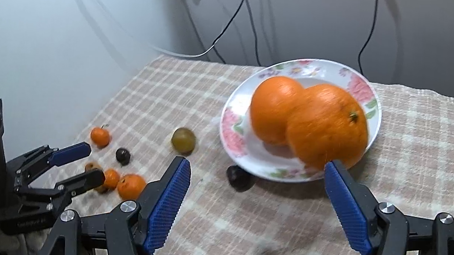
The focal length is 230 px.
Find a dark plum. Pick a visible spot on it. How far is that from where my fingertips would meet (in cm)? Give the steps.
Where the fingertips would meet: pixel (257, 164), depth ~ 12.9 cm
Dark plum: pixel (238, 177), depth ~ 21.6 cm
Ahead = object depth - fingertip depth = 21.6 - 12.9 = 8.7 cm
Right of the fingertips ~ -1.7 cm
Down from the fingertips ~ 3.8 cm
Total distance = sqrt(ahead**2 + right**2 + down**2) = sqrt(8.7**2 + (-1.7)**2 + 3.8**2) = 9.6 cm
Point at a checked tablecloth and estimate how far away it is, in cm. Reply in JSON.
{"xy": [418, 164], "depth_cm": 18.2}
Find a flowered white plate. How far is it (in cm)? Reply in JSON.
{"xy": [301, 65], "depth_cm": 30.0}
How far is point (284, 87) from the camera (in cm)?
21.8
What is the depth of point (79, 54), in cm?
36.7
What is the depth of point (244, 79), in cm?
36.3
